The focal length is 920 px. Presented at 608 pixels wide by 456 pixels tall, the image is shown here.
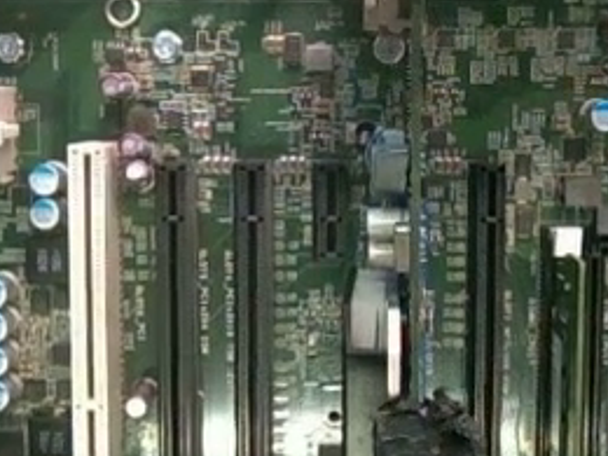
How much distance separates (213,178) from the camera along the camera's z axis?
0.25m

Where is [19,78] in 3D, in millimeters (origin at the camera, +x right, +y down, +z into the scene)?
(-75, -40, 246)

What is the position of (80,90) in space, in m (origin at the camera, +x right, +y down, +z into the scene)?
(-0.059, -0.037, 0.246)

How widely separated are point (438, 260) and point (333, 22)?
6.9 cm

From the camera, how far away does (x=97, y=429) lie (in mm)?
246

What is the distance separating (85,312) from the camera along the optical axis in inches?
9.59

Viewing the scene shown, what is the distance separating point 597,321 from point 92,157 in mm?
138

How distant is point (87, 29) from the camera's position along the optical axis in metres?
0.24

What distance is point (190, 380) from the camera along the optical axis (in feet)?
0.83

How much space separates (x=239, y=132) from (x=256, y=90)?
1.2 cm

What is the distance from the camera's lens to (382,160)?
0.615ft

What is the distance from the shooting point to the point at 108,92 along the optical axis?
0.792 ft

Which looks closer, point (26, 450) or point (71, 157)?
point (71, 157)

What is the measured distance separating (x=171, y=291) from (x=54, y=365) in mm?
38

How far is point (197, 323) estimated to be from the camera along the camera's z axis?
0.25 m

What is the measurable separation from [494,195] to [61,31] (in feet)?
0.40

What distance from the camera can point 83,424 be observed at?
0.808 ft

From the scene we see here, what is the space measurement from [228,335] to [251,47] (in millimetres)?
77

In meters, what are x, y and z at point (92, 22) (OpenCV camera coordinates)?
(-0.055, -0.054, 0.243)
